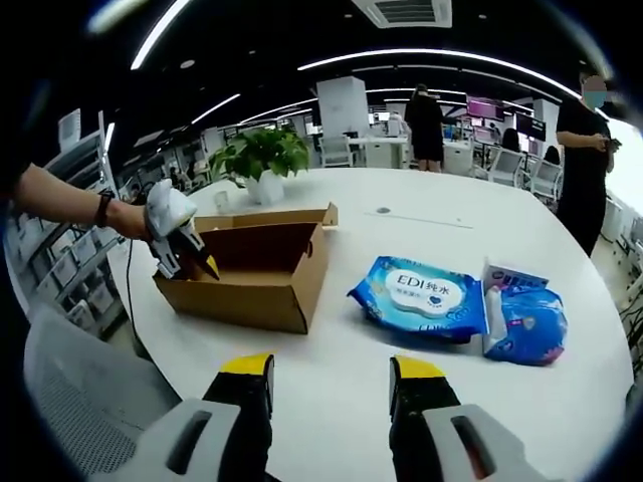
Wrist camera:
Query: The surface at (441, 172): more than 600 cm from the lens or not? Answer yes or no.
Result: no
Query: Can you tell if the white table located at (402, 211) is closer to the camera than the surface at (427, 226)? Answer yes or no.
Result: no
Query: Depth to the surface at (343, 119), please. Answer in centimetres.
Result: 460.2 cm
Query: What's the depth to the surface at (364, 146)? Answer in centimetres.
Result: 304.2 cm
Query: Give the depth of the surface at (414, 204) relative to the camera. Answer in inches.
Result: 23.6 in
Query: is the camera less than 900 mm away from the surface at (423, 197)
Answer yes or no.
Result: yes
